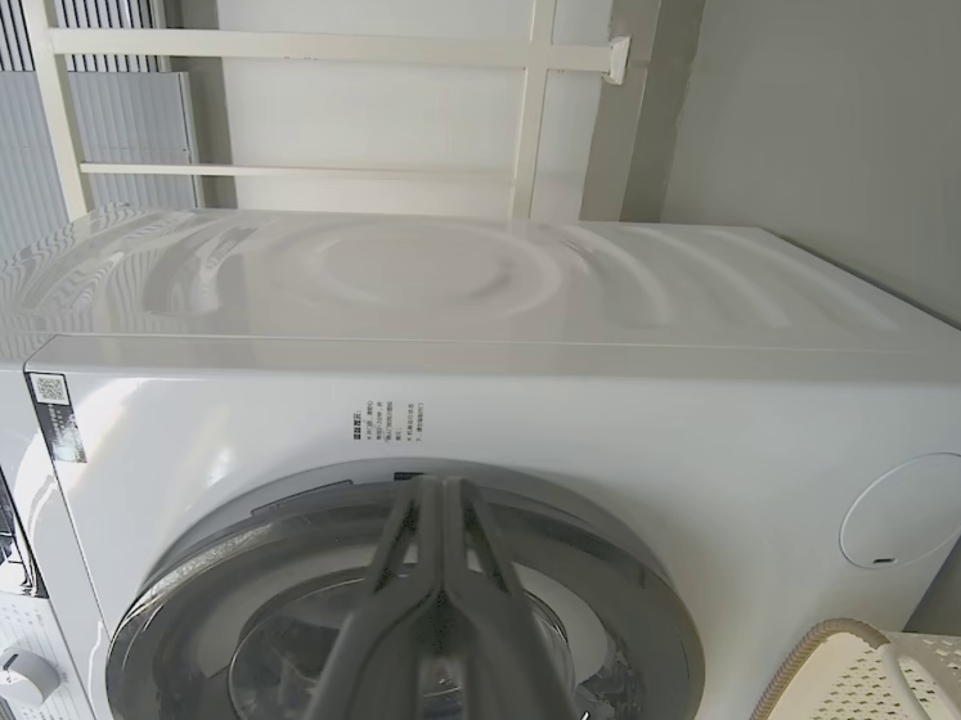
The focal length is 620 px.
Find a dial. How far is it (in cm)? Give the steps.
Position in the image: (23, 675)
Endpoints: (0, 655), (45, 699)
Apparent size = sqrt((45 - 0)**2 + (699 - 655)**2) = 63 px
Real size ~ 5.0 cm
Depth = focal length * real size / apparent size = 620 * 5.0 / 63 = 49.2 cm
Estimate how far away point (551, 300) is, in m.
0.467
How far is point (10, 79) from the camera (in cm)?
94.4
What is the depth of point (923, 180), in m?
0.497
